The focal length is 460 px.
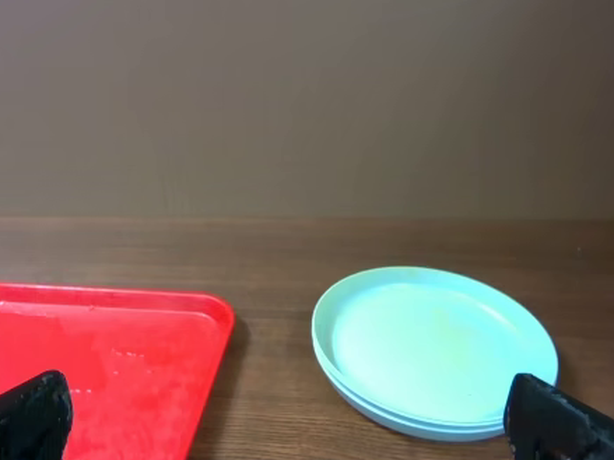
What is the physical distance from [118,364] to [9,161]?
1.364 ft

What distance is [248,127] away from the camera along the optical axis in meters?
0.584

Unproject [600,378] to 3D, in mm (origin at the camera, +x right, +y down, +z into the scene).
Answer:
(227, 115, 358)

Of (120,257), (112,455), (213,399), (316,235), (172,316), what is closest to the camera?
(112,455)

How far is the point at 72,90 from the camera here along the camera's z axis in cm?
56.6

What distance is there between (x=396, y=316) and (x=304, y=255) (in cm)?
16.3

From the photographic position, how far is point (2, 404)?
73mm

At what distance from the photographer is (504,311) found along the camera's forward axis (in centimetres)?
39.6

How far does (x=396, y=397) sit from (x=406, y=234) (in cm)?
28.6

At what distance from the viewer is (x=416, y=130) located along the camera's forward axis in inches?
22.91

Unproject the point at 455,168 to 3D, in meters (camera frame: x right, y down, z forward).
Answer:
(0.194, -0.081, 0.603)

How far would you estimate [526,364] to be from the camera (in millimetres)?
351

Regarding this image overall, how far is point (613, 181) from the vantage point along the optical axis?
0.606m

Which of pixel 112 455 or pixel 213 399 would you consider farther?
pixel 213 399

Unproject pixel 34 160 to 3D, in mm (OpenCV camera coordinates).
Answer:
(-379, -97, 610)

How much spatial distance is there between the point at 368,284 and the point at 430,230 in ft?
0.675

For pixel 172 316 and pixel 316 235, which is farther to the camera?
pixel 316 235

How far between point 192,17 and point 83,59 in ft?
0.492

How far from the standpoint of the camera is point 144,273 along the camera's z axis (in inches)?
19.57

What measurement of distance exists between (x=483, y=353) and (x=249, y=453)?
201 mm

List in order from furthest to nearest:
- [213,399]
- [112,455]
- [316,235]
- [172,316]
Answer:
1. [316,235]
2. [172,316]
3. [213,399]
4. [112,455]

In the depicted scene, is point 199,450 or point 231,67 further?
point 231,67

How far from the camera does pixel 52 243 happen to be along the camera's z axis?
56.1cm
